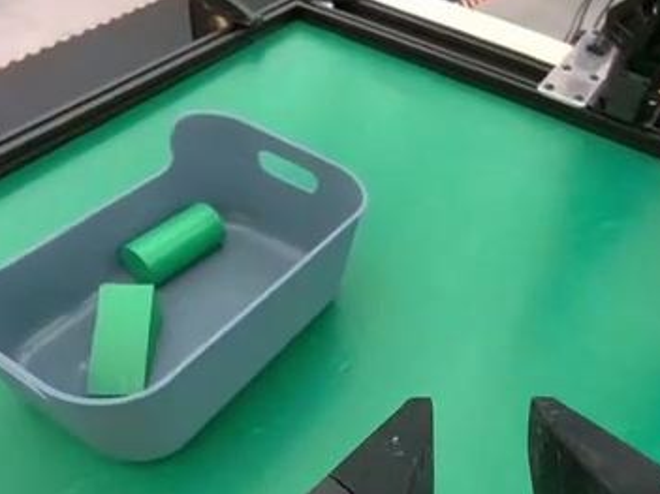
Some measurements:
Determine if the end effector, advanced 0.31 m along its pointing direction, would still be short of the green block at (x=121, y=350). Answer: No.
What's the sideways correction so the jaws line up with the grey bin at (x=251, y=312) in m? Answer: left 0.092
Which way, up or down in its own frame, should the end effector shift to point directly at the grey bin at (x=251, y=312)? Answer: down
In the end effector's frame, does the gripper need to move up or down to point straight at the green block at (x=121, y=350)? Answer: down
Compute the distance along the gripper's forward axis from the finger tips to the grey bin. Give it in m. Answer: 0.179
